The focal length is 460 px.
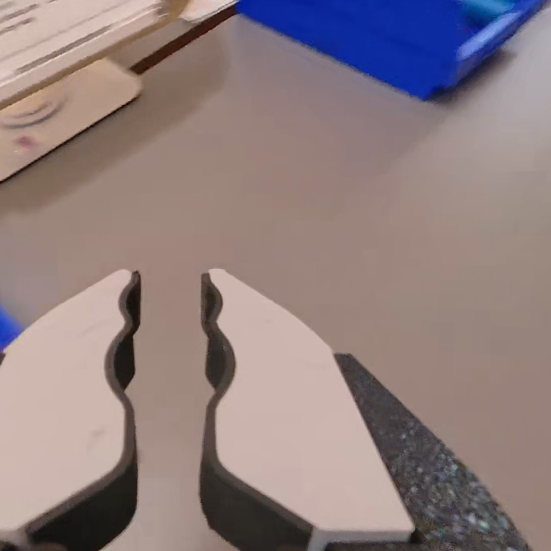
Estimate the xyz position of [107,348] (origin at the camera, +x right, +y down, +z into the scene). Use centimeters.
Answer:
(-3.5, 1.5, 8.8)

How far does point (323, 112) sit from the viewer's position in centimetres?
51.9

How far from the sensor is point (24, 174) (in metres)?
0.420

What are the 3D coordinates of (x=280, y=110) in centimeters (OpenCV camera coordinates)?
(-0.5, -16.9, 51.4)

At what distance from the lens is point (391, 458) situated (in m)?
0.076

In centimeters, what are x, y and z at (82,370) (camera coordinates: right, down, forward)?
(-3.8, 1.9, 8.1)

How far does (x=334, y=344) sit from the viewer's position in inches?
14.15

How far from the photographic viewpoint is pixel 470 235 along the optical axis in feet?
1.443

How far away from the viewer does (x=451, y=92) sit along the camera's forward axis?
21.96 inches

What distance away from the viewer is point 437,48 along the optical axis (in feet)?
1.624

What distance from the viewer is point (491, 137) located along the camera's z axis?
0.519 meters

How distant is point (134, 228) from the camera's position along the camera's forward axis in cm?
39.8
